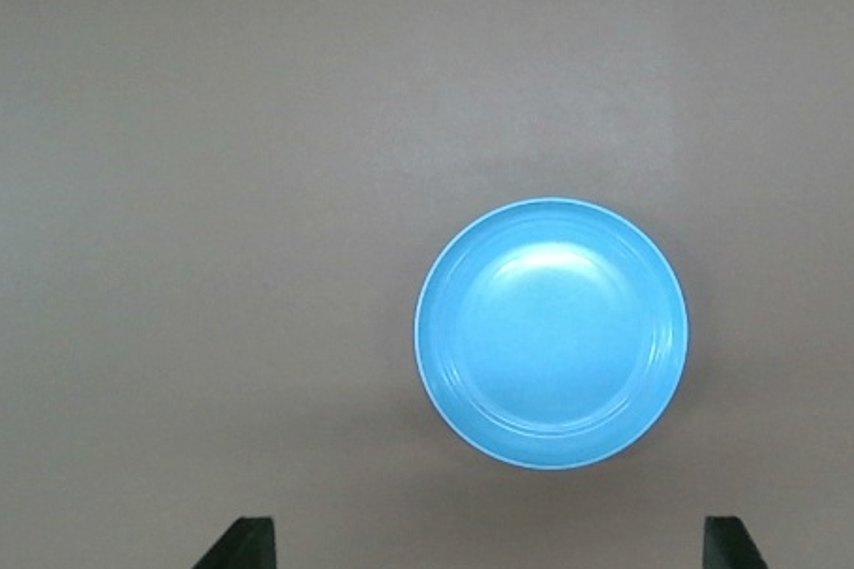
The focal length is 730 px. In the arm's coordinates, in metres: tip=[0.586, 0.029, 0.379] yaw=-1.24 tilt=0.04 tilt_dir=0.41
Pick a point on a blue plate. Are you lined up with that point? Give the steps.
Blue plate: at (550, 320)
Spot straight below the gripper: (526, 317)
Gap right in the picture ≈ 0.018 m
Gap up in the picture ≈ -0.002 m
Picture right, in the arm's axes = (cos(yaw), sin(yaw)) = (cos(-1.24), sin(-1.24)) = (0.325, -0.946)
Picture up, in the arm's axes = (-sin(yaw), cos(yaw)) = (0.946, 0.325)
Move = gap right × picture right + gap up × picture up = 0.018 × (0.325, -0.946) + (-0.002) × (0.946, 0.325) = (0.004, -0.018) m
New position = tip + move = (0.586, 0.029) + (0.004, -0.018) = (0.590, 0.011) m
Distance to move = √(0.004² + (-0.018)²) = 0.018 m
Lined up (within 0.02 m)? 0.018 < 0.02, so yes
